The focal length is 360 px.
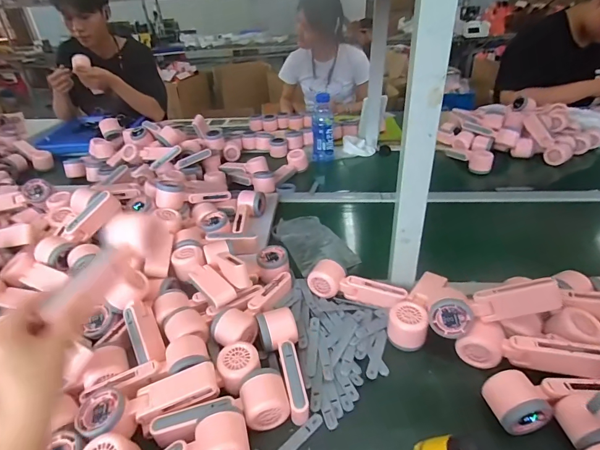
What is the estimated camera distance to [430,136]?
1.590 ft

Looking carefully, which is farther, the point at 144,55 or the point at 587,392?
the point at 144,55

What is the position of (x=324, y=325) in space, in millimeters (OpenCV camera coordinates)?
(38, 160, 572)

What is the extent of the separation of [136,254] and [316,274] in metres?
0.310

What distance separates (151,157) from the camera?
1044 millimetres

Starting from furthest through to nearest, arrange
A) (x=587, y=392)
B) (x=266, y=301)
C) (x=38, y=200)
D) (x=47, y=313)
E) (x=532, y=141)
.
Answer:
(x=532, y=141)
(x=38, y=200)
(x=266, y=301)
(x=587, y=392)
(x=47, y=313)

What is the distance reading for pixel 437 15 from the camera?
1.346 feet

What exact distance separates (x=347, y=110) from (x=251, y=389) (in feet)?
4.967

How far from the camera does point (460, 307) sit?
500 mm

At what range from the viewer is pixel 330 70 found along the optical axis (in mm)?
1624

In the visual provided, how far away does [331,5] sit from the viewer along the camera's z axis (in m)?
1.445

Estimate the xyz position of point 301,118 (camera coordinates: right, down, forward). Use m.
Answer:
(0.003, -0.410, 1.385)

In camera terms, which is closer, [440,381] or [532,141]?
[440,381]

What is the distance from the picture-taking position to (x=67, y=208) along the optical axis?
724 millimetres

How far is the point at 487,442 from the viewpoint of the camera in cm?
43.4

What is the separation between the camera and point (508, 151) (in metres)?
1.120

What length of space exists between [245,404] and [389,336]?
0.782ft

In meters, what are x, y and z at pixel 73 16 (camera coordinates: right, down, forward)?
(-0.834, -0.767, 1.295)

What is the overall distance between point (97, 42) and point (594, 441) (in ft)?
5.812

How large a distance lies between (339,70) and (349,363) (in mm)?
1420

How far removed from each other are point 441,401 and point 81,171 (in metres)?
1.111

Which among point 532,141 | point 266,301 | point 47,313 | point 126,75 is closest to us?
point 47,313
